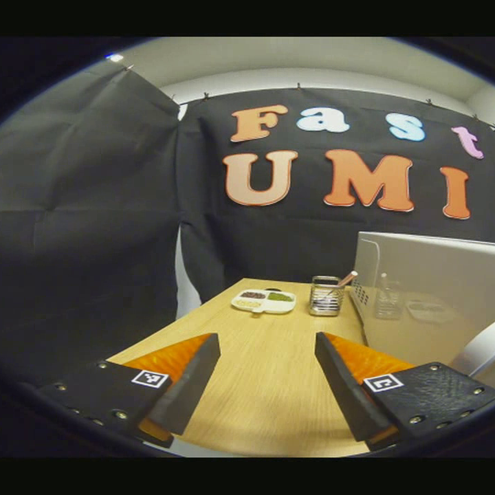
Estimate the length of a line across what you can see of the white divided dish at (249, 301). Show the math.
Physical span: about 18.1 cm
Edge pixels: (232, 300), (295, 302)
Span in the image = sqrt((295 - 232)^2 + (302 - 300)^2) = 63 px
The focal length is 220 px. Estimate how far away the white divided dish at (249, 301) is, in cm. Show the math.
Distance from the camera = focal length * physical span / span in the image = 220 * 18.1 / 63 = 63.2 cm
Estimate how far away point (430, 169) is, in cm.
71.8
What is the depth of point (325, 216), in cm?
86.2
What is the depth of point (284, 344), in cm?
39.4
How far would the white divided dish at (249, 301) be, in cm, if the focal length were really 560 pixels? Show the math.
Distance from the camera = focal length * physical span / span in the image = 560 * 18.1 / 63 = 160.9 cm
